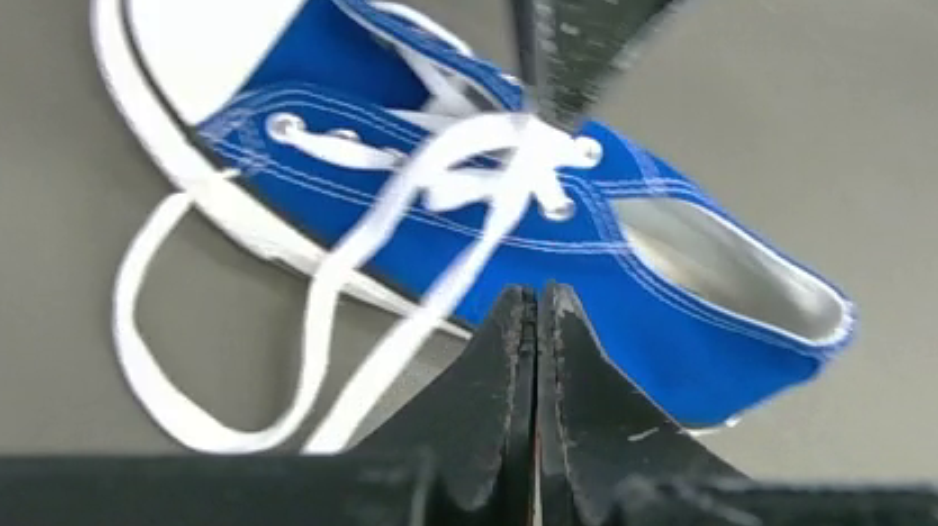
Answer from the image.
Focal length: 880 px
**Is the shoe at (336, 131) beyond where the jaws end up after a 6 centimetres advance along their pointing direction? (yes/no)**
Yes

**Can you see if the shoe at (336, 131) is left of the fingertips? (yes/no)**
Yes

